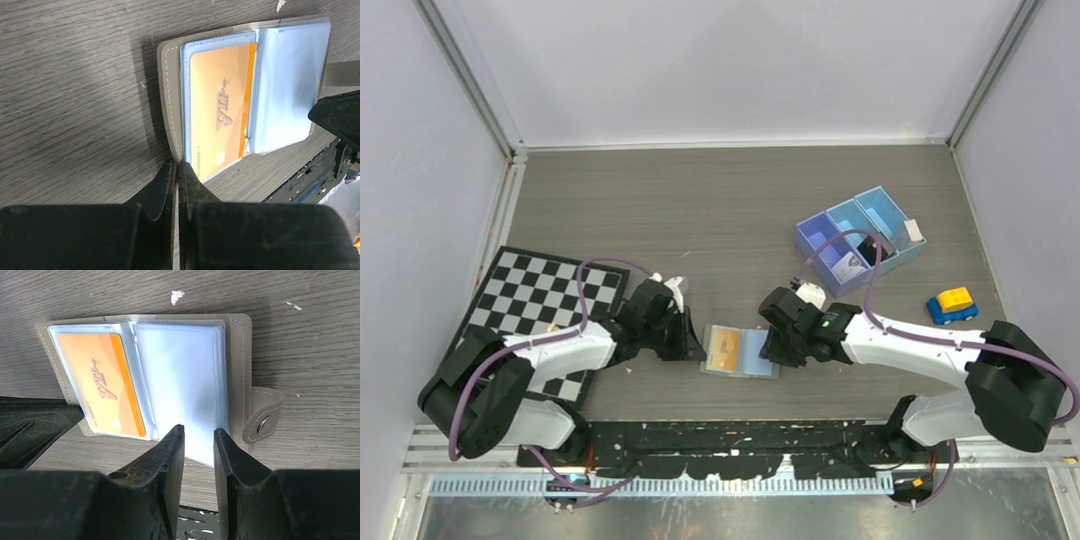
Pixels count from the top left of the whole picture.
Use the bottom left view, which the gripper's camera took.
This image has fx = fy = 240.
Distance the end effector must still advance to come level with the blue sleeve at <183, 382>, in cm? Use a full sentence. The axial distance from the jaws to the blue sleeve at <183, 382> is 2.3cm.
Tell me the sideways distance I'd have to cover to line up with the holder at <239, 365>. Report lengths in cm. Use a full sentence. The side offset from the fingertips to the holder at <239, 365> works out to 2.3cm to the right.
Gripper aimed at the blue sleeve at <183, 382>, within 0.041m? Yes
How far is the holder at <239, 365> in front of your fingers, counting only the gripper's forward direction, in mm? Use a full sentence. Ignoring sideways offset, the holder at <239, 365> is ahead of the fingertips along the gripper's pointing direction by 21mm.
